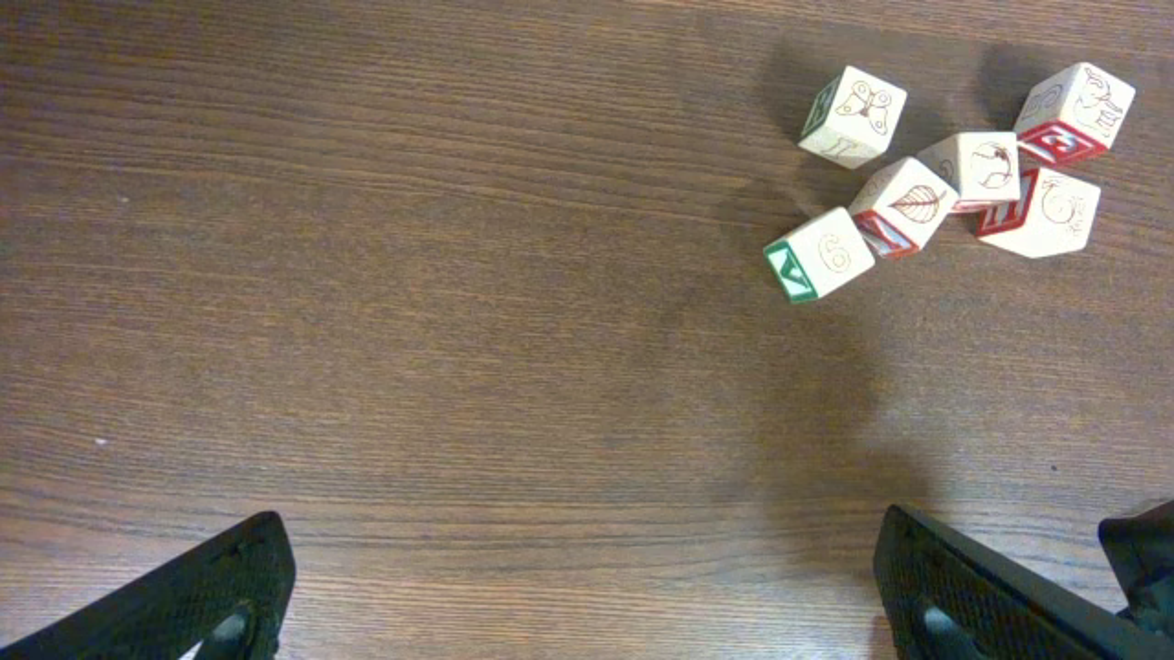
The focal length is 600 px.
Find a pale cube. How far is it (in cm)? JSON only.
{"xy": [850, 127], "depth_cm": 25.9}
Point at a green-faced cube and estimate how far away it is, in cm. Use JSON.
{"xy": [820, 255], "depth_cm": 25.6}
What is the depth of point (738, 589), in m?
0.279
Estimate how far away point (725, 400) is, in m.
0.282
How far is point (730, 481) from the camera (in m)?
0.281
